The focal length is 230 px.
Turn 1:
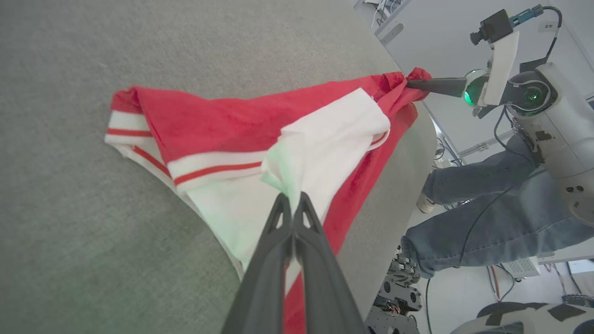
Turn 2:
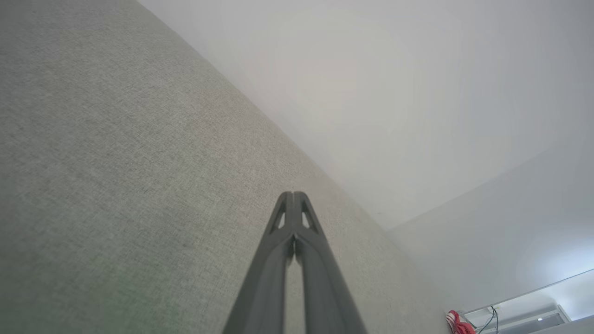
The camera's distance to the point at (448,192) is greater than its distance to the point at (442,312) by 265 mm.
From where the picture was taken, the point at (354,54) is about 542 mm away.
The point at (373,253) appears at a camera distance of 386 mm.
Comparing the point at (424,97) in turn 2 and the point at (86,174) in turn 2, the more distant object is the point at (424,97) in turn 2.
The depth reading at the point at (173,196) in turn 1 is 153 mm.
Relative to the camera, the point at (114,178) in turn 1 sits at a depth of 139 mm.
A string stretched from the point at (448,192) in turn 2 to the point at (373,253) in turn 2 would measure 528 mm.
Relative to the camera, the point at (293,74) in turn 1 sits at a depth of 283 mm.
